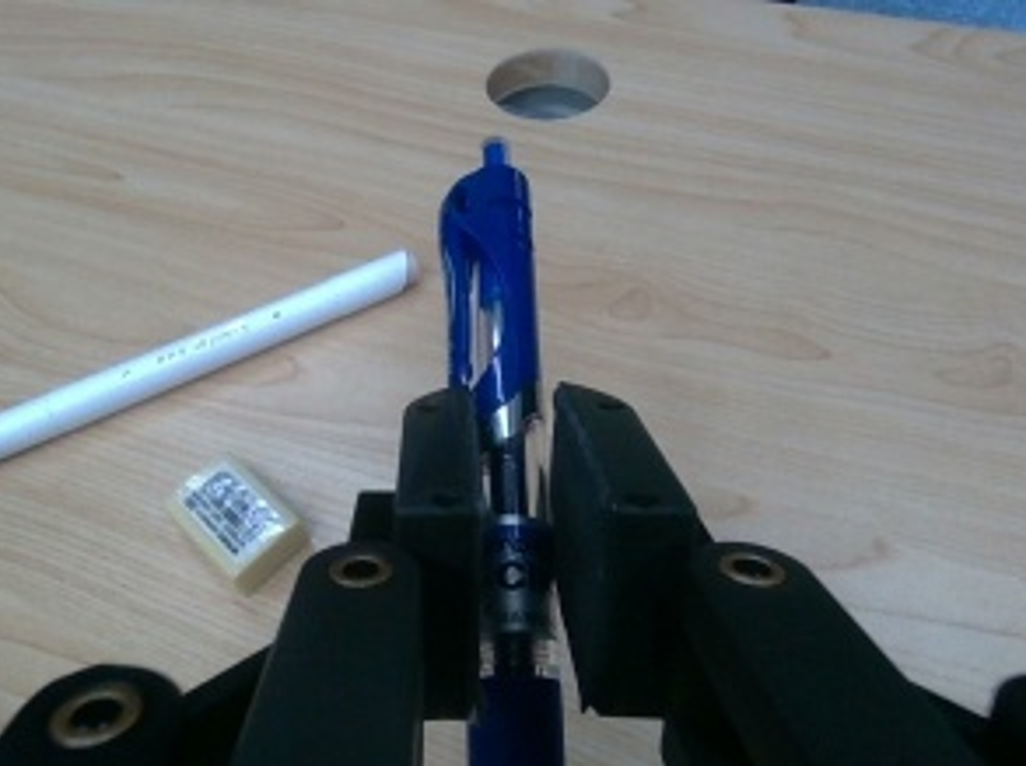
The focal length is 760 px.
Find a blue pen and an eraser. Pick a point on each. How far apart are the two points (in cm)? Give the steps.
Blue pen: pixel (516, 764), depth ≈ 8.7 cm
Eraser: pixel (250, 533), depth ≈ 18.9 cm
Gap across the image ≈ 5.7 cm
Depth gap = 18.9 − 8.7 = 10.2 cm
Straight-line distance = √(gap across the image² + depth gap²) = √(5.7² + 10.2²) = 11.7 cm
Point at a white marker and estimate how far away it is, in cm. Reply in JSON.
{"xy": [173, 365], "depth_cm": 22.7}
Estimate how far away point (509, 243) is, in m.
0.117
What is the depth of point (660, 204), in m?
0.263
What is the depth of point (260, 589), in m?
0.195
